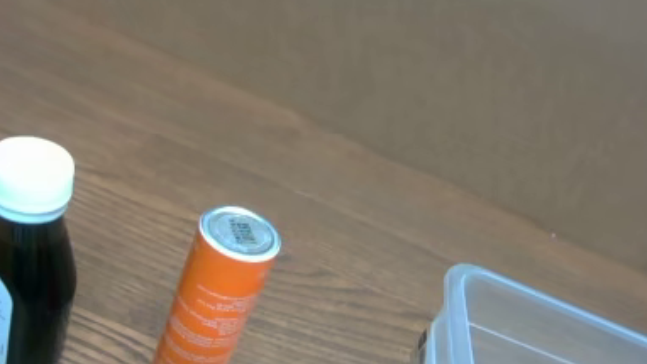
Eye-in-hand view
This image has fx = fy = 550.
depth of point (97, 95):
49.0 centimetres
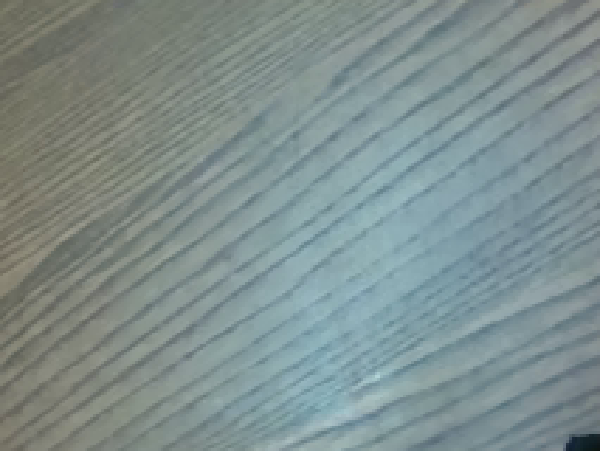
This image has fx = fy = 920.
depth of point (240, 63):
41.5 centimetres
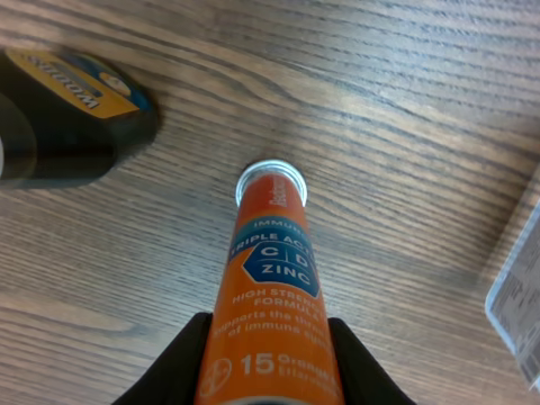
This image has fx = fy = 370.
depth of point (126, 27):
16.2 centimetres
